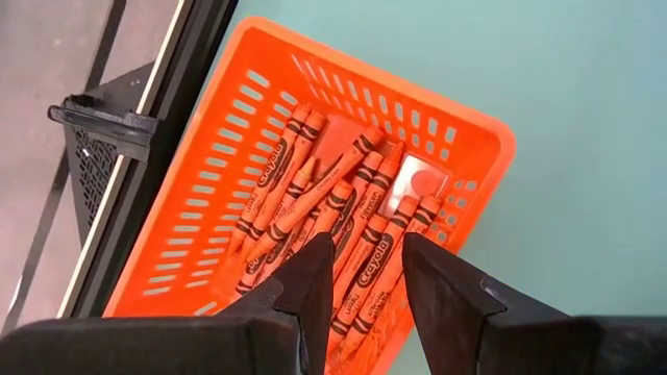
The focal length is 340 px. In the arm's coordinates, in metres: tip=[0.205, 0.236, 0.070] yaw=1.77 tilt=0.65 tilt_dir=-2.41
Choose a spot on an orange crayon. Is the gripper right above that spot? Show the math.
Orange crayon: at (429, 204)
Spot straight below the gripper: (394, 251)
Offset right in the picture ≈ 0.016 m
Offset up in the picture ≈ 0.020 m
Picture right, in the arm's axes = (cos(yaw), sin(yaw)) = (cos(1.77), sin(1.77)) = (-0.198, 0.980)
Picture up, in the arm's axes = (-sin(yaw), cos(yaw)) = (-0.980, -0.198)
Move = offset right × picture right + offset up × picture up = 0.016 × (-0.198, 0.980) + 0.020 × (-0.980, -0.198) = (-0.023, 0.012) m
Goal = tip + move = (0.205, 0.236) + (-0.023, 0.012) = (0.182, 0.248) m
Length of the move = √((-0.023)² + 0.012²) = 0.026 m
Lined up (within 0.02 m)? 0.026 ≥ 0.02, so no
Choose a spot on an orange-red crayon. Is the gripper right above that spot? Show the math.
Orange-red crayon: at (278, 229)
Spot straight below the gripper: (394, 251)
Offset right in the picture ≈ -0.053 m
Offset up in the picture ≈ 0.011 m
Picture right, in the arm's axes = (cos(yaw), sin(yaw)) = (cos(1.77), sin(1.77)) = (-0.198, 0.980)
Picture up, in the arm's axes = (-sin(yaw), cos(yaw)) = (-0.980, -0.198)
Move = offset right × picture right + offset up × picture up = -0.053 × (-0.198, 0.980) + 0.011 × (-0.980, -0.198) = (0.000, -0.054) m
Goal = tip + move = (0.205, 0.236) + (0.000, -0.054) = (0.205, 0.182) m
Length of the move = √(0.000² + (-0.054)²) = 0.054 m
Lined up (within 0.02 m)? 0.054 ≥ 0.02, so no
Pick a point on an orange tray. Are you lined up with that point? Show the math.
Orange tray: at (278, 71)
Spot straight below the gripper: (394, 251)
Offset right in the picture ≈ -0.041 m
Offset up in the picture ≈ 0.077 m
Picture right, in the arm's axes = (cos(yaw), sin(yaw)) = (cos(1.77), sin(1.77)) = (-0.198, 0.980)
Picture up, in the arm's axes = (-sin(yaw), cos(yaw)) = (-0.980, -0.198)
Move = offset right × picture right + offset up × picture up = -0.041 × (-0.198, 0.980) + 0.077 × (-0.980, -0.198) = (-0.067, -0.055) m
Goal = tip + move = (0.205, 0.236) + (-0.067, -0.055) = (0.138, 0.181) m
Length of the move = √((-0.067)² + (-0.055)²) = 0.087 m
Lined up (within 0.02 m)? 0.087 ≥ 0.02, so no
